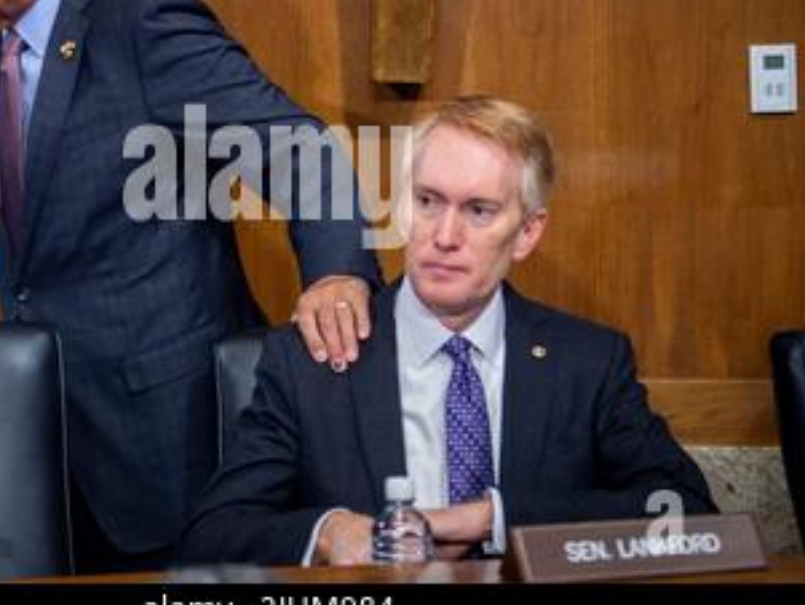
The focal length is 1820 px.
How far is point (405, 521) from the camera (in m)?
1.944
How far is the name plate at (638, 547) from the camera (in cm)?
150.1
